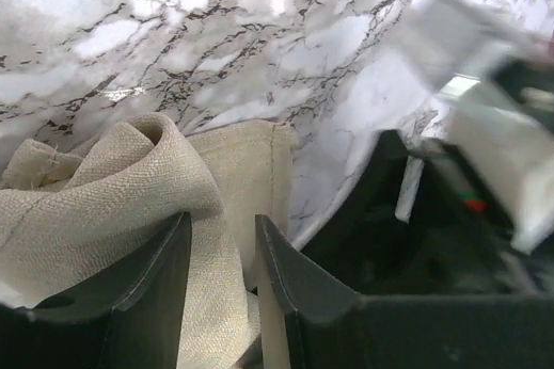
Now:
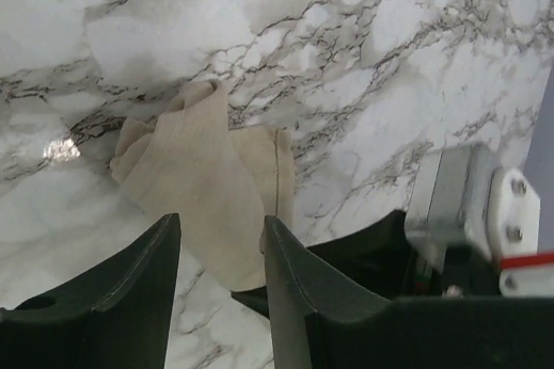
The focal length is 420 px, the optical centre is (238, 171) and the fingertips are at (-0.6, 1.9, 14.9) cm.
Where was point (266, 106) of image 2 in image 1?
[223, 70]
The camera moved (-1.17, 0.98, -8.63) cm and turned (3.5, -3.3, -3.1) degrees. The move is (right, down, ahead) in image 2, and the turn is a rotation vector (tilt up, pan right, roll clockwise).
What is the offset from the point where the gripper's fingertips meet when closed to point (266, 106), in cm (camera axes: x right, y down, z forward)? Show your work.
Same point in image 1: (223, 70)
Lens distortion: small
Without the rotation = (223, 70) rotated by (-3.5, 3.3, 3.1) degrees = (252, 97)
Parallax in x = 252 - 266 = -14 px
Pixels from centre = 252 - 238 = 14 px
Depth = (focal length × move right - pixels from centre × move ahead) / parallax = (420 × (-1.17) - 14 × (-8.63)) / (-14) = (-491.4 - (-120.82)) / (-14) = -370.58 / (-14) = 26.5 cm
Right of the camera = (x - centre x) × depth / focal length = (266 - 238) × 26.5 / 420 = 1.8 cm
Down from the camera = (y - centre y) × depth / focal length = (106 - 171) × 26.5 / 420 = -4.1 cm
Offset = (right, down, depth) - fingertips = (1.8, -4.1, 26.5) - (-0.6, 1.9, 14.9) = (2.4, -6.0, 11.6) cm
Is that point where the fingertips would close? no
